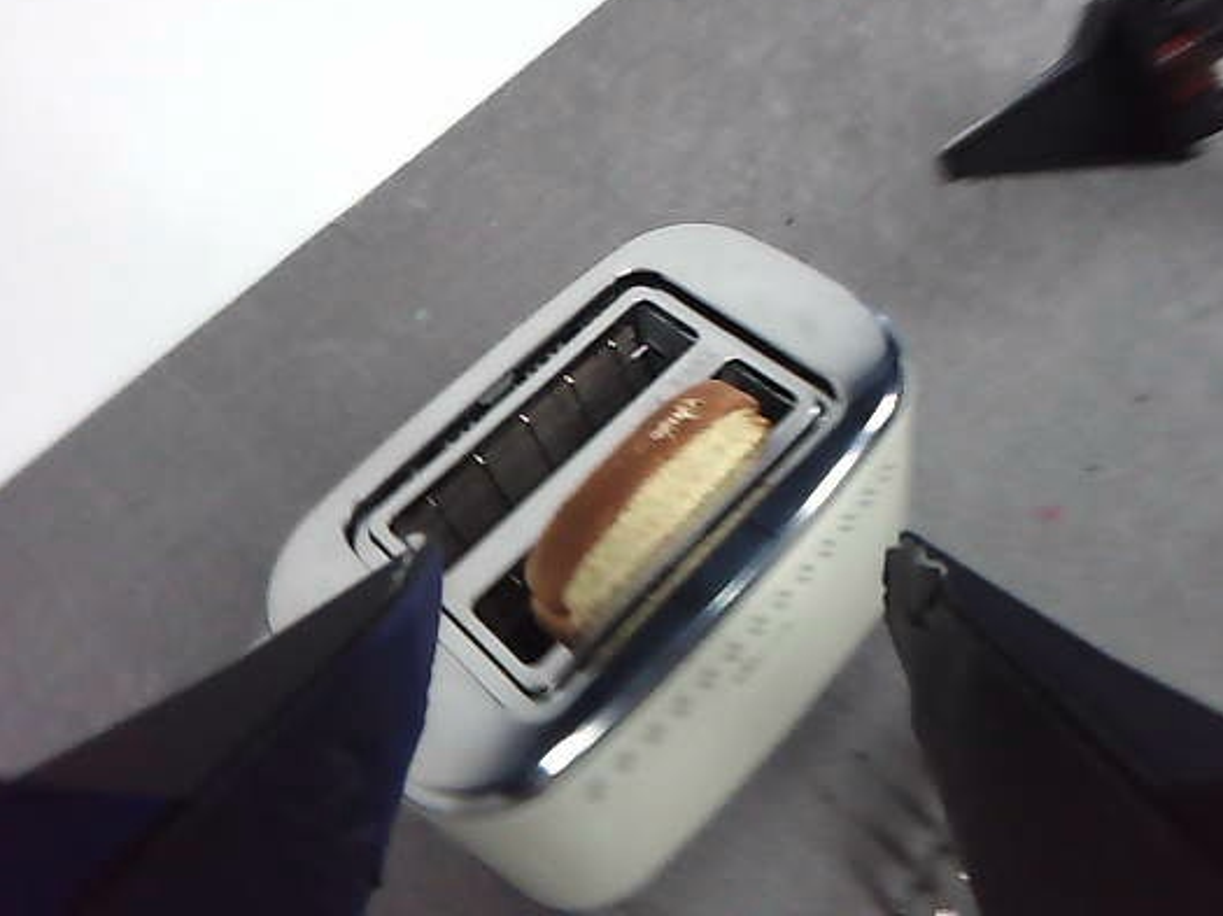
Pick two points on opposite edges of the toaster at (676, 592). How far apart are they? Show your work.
Actual span ≈ 21.4 cm
Opposite edges: (468, 372), (796, 719)
Span in pixels = sqrt((796 - 468)^2 + (719 - 372)^2) = 477 px
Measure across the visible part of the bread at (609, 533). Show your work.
Actual span ≈ 10.2 cm
Opposite edges: (536, 616), (738, 390)
Span in pixels = sqrt((738 - 536)^2 + (616 - 390)^2) = 303 px
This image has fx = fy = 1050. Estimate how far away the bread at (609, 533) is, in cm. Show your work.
Depth = focal length * actual span / span in pixels = 1050 * 10.2 / 303 = 35.3 cm
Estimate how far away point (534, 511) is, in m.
0.402
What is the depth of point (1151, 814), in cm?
7.6
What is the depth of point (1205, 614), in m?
0.512
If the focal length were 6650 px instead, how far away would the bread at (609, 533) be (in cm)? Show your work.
Depth = focal length * actual span / span in pixels = 6650 * 10.2 / 303 = 223.9 cm
